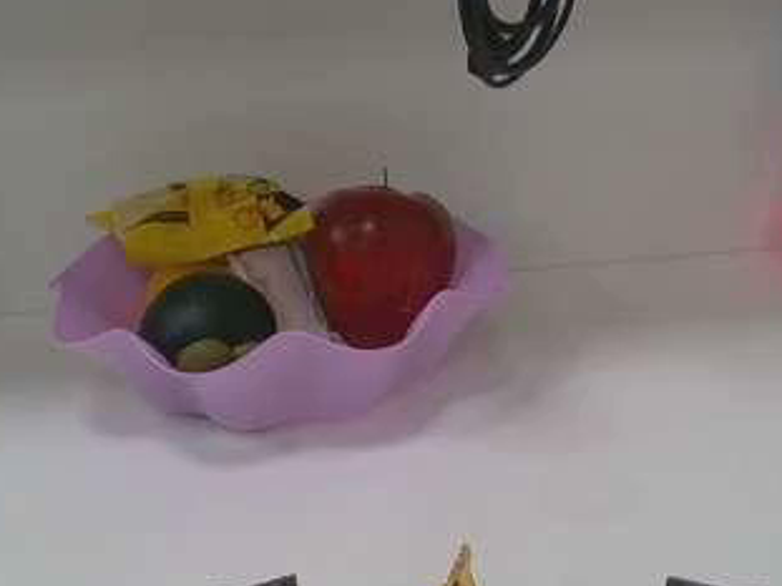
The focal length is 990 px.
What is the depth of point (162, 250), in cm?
47.1
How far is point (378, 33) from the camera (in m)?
0.55
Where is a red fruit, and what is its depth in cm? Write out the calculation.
Location: (383, 247)
Endpoints: (310, 266), (453, 266)
Size in the image = 453 - 310 = 143 px
Actual size ≈ 6.9 cm
Distance = focal length · actual size / size in the image = 990 · 6.9 / 143 = 47.8 cm
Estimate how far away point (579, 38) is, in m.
0.56
